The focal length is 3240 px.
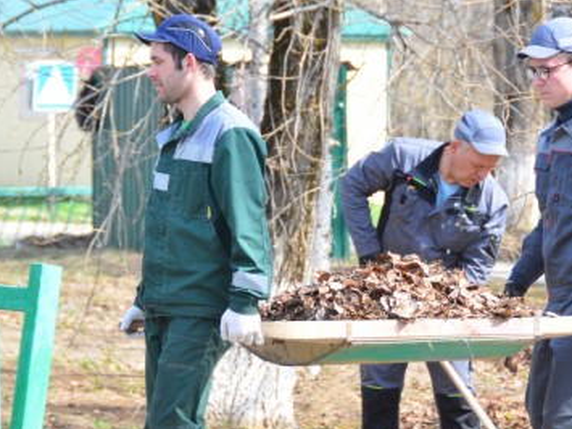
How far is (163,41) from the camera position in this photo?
1113 cm

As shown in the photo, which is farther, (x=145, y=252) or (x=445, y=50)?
(x=445, y=50)

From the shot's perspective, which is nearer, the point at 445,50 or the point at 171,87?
the point at 171,87

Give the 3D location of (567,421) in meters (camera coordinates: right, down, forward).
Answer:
(1.01, 0.74, 11.58)

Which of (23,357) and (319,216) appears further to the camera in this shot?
(319,216)

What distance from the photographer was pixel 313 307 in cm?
1142

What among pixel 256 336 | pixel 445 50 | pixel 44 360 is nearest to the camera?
pixel 256 336

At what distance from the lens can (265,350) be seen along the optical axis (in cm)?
1109

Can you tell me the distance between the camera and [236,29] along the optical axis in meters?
17.7

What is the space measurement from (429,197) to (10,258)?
24232 mm

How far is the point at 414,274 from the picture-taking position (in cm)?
1183

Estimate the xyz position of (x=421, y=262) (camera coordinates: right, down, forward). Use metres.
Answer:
(0.51, 0.18, 12.28)

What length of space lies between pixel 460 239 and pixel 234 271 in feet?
12.7

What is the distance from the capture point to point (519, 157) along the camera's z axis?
40723 mm

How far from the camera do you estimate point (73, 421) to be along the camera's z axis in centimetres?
1965

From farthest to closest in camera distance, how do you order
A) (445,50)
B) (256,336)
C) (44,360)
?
(445,50)
(44,360)
(256,336)

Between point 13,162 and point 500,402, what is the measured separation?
4361 cm

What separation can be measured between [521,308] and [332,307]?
0.67 meters

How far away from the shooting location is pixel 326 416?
19866 mm

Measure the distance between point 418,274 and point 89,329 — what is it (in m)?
16.7

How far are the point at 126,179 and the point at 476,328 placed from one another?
27959mm

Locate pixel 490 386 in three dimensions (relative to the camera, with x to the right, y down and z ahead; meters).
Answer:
(1.43, 1.20, 22.60)

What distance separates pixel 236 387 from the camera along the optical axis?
18.0m
